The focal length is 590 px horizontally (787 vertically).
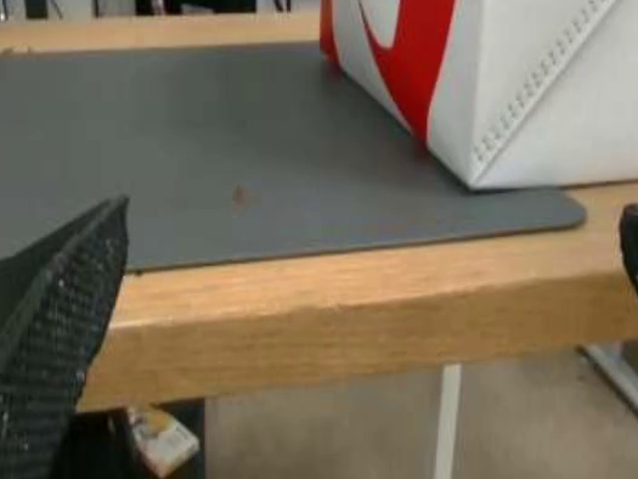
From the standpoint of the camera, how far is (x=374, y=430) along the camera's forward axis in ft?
4.595

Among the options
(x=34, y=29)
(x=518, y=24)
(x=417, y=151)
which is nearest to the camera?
(x=518, y=24)

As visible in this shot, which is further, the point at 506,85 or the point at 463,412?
the point at 463,412

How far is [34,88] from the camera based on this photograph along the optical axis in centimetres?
42.7

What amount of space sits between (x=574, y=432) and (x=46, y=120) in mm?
1371

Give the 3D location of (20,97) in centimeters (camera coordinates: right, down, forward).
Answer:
(-20.8, -7.4, 40.6)

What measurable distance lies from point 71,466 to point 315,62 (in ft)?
3.088

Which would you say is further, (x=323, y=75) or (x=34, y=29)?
(x=34, y=29)

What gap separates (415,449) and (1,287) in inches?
52.74

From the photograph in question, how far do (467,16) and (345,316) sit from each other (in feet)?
0.374

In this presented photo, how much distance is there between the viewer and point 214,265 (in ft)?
0.658

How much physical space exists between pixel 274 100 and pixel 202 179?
0.444 ft

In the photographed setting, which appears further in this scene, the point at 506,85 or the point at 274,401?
the point at 274,401

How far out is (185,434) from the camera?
1.210 meters

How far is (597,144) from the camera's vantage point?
247 mm

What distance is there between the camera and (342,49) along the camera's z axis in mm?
407

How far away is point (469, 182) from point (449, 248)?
0.144ft

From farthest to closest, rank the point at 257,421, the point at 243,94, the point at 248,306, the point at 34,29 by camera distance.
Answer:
the point at 257,421, the point at 34,29, the point at 243,94, the point at 248,306

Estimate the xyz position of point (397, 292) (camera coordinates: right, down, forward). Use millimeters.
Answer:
(24, 12, 182)

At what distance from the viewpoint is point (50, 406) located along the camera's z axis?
0.087m

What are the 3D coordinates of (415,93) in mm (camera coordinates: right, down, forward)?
(47, -53, 282)

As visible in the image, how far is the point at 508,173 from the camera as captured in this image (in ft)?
0.795

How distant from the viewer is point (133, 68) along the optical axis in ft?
1.590
